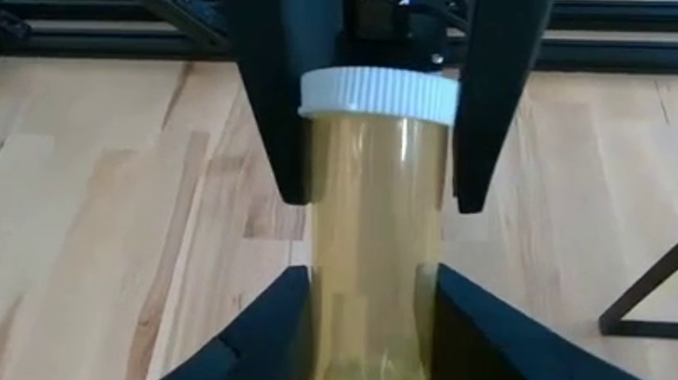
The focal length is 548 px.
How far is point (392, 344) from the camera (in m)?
0.090
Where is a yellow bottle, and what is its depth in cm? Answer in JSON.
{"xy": [370, 294], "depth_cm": 9.0}
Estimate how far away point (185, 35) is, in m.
0.491
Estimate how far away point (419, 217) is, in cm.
9.0
